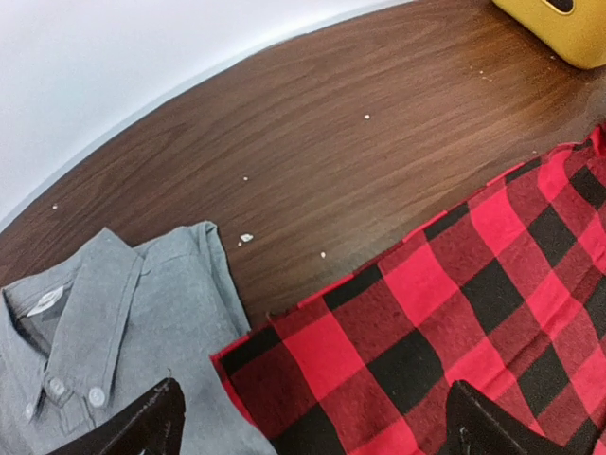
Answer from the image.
To narrow the gap between the flannel at 489,299 and the white label at 49,299 by nudging only the white label at 49,299, which side of the white label at 49,299 do you touch, left or right, in the camera's view?
Answer: left
If this photo were flipped vertically, which side would the flannel at 489,299 be on, right or left?
Answer: right
Which edge of the photo, right or left, is the grey shirt at 139,315 nearer to?
Answer: left
